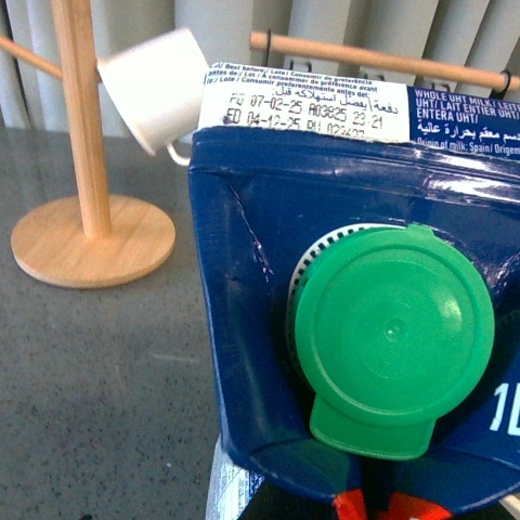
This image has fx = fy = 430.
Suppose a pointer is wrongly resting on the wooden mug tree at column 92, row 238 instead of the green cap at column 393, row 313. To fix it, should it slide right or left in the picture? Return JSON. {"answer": "right"}
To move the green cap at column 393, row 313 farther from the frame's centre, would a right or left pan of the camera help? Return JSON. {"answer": "left"}
